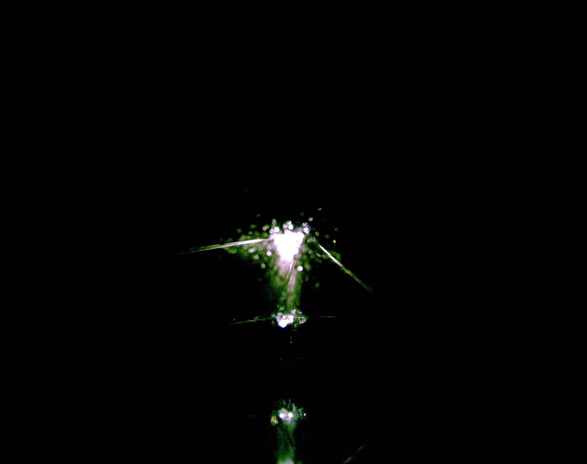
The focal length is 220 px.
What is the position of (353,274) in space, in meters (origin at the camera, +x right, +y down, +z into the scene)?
(1.90, 1.47, 7.45)

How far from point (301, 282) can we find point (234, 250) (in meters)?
13.6

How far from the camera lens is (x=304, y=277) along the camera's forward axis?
23.8 ft

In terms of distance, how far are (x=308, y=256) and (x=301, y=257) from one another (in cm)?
87

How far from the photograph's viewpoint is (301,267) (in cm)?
933

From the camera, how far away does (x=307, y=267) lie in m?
9.38

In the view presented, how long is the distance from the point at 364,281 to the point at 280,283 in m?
2.45

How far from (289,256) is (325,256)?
227 centimetres

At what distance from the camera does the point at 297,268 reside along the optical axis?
9017mm

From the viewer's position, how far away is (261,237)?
31.0 m

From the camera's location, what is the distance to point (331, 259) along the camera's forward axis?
12464mm

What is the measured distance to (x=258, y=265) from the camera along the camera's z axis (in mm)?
9916

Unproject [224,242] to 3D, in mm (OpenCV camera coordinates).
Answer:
(-20233, 3184, 61271)

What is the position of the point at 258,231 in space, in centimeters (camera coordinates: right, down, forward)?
(-546, 17, 3109)

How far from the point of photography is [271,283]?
21.7ft

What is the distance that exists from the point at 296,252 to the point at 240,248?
20.5 ft

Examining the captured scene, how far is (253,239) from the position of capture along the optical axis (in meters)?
30.9
